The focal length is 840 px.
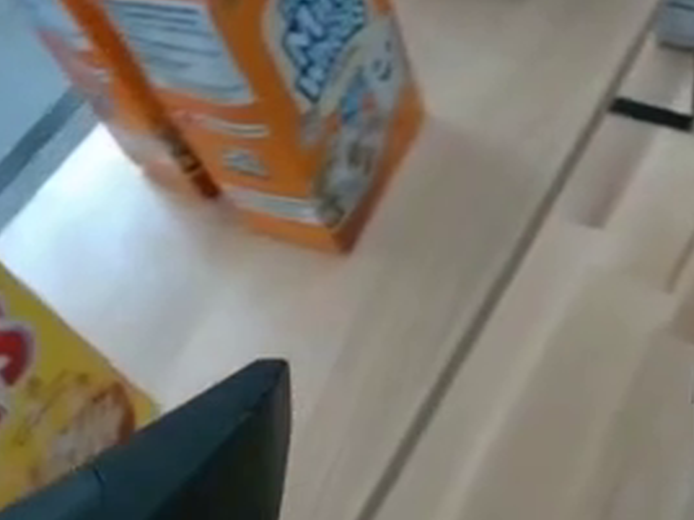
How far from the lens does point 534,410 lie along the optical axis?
402 millimetres

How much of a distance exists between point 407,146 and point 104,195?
0.408 ft

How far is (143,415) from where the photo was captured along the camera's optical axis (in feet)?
0.911

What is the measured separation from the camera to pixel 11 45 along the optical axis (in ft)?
7.273

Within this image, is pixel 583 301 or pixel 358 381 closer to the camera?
pixel 358 381

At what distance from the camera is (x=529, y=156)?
0.985ft

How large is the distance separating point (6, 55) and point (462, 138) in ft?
7.004

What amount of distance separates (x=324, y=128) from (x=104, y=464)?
19.5 centimetres

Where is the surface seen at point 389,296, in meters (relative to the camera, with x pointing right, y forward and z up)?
(0.015, 0.284, -0.012)

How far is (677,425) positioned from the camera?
0.378 meters

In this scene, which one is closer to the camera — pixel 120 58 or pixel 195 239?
pixel 120 58

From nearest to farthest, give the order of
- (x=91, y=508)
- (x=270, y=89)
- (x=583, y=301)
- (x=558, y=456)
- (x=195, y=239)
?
(x=91, y=508) < (x=270, y=89) < (x=195, y=239) < (x=558, y=456) < (x=583, y=301)

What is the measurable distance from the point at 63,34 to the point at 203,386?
12.1cm

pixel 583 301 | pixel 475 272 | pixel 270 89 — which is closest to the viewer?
pixel 270 89

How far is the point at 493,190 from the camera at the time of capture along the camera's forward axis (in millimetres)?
297

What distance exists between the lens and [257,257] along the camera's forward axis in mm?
308

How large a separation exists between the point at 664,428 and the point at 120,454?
0.349 meters

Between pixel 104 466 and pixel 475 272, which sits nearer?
pixel 104 466

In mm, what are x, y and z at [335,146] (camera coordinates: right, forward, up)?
(-3, 270, 36)

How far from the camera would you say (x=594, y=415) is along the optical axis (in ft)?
1.285

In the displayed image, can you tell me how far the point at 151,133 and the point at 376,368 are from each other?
0.115m

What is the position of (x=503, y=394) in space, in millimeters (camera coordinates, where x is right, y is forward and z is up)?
(78, 411, -67)

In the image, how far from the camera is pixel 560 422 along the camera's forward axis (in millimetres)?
395
